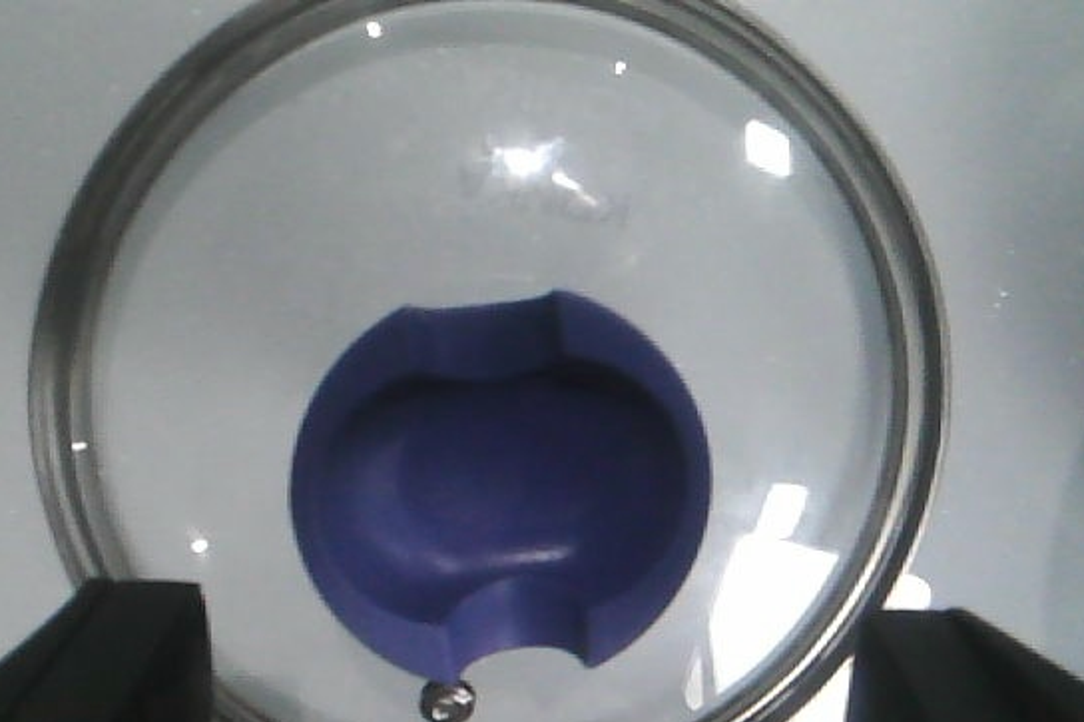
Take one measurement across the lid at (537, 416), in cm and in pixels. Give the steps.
Real span ~ 17.5 cm
Opposite edges: (32, 416), (941, 416)
Span in the image = 941 - 32 = 909 px
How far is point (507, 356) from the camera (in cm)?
13.5
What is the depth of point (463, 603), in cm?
14.5
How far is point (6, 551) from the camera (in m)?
0.20
